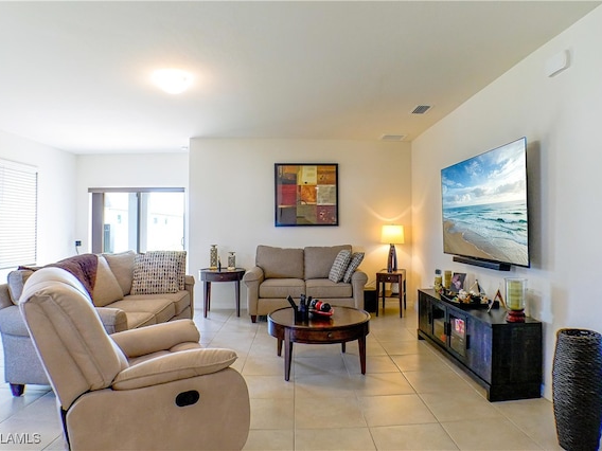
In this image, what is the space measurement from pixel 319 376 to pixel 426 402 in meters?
0.85

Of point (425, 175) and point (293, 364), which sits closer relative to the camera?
point (293, 364)

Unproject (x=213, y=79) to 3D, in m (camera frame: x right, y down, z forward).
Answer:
(-0.79, -1.31, 3.41)

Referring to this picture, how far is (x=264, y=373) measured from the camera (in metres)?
3.11

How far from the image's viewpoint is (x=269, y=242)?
18.6ft

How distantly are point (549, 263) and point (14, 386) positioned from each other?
3.88 m

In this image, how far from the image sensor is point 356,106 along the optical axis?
162 inches

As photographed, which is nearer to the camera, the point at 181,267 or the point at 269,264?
the point at 181,267

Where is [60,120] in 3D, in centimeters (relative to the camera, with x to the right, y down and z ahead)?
(-292, -128, 464)

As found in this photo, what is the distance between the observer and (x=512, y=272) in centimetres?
308

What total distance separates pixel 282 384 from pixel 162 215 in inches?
197

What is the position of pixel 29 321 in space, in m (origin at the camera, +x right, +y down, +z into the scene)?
(-1.04, 0.37, 1.46)

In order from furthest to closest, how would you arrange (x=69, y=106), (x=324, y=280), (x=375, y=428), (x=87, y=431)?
1. (x=324, y=280)
2. (x=69, y=106)
3. (x=375, y=428)
4. (x=87, y=431)

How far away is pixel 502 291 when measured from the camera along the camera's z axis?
324 cm

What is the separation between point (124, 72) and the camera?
3235 mm

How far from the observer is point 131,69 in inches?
125

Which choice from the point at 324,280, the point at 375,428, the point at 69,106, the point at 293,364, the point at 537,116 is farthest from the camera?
the point at 324,280

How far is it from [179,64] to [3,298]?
2.16 meters

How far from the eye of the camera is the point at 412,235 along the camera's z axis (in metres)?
5.64

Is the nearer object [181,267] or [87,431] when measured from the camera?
[87,431]

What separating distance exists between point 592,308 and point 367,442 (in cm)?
158

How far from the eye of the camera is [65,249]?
6.54m

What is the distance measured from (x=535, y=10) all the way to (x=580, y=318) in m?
1.94
